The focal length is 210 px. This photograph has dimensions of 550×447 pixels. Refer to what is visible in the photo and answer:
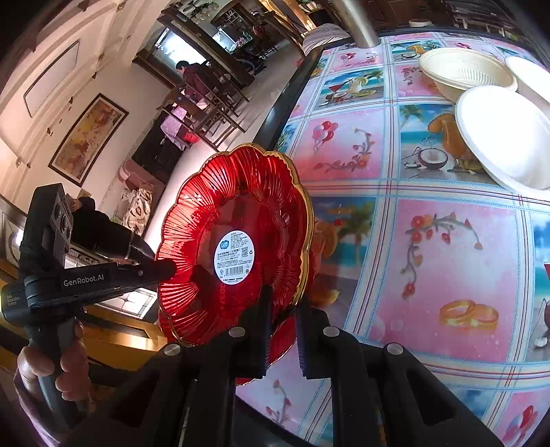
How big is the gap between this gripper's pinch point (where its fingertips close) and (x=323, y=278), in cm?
7.2

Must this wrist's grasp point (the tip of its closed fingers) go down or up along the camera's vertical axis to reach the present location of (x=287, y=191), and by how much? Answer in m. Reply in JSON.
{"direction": "up", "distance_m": 0.065}

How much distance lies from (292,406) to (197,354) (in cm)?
13.7

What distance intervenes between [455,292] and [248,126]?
105.07 inches

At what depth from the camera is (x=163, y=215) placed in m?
2.808

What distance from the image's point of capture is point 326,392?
0.447 ft

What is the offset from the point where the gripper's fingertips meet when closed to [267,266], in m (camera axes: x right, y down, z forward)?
(-0.010, -0.015, 0.016)

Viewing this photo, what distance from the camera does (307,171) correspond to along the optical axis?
10.21 inches

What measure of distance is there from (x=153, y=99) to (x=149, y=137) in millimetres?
1182

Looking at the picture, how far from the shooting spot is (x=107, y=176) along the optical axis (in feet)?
10.184

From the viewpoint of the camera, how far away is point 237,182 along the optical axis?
174 mm

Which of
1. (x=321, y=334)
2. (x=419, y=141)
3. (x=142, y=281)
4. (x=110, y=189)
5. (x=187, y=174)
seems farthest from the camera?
(x=110, y=189)

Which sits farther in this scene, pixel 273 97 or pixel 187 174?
pixel 187 174

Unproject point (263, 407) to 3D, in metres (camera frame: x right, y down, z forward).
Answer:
(-0.017, 0.168, 0.156)

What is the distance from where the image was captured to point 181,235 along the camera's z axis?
194 mm

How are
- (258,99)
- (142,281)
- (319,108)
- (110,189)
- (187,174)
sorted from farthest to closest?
(110,189) > (187,174) > (258,99) > (319,108) > (142,281)

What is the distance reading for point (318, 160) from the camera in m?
0.257

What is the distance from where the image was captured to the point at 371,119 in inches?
9.17

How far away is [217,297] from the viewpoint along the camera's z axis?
0.166m

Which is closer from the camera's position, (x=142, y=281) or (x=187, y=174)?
(x=142, y=281)

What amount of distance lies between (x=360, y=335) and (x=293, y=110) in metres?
0.376

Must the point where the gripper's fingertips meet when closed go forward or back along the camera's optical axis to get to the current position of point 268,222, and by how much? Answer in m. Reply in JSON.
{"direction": "forward", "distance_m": 0.024}

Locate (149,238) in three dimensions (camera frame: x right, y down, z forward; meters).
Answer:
(-2.061, 0.024, 2.853)

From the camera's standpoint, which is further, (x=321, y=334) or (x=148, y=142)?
(x=148, y=142)

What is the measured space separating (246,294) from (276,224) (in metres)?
0.056

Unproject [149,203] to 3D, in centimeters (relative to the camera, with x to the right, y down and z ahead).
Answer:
(-225.4, -57.6, 309.7)

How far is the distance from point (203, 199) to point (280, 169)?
9.2cm
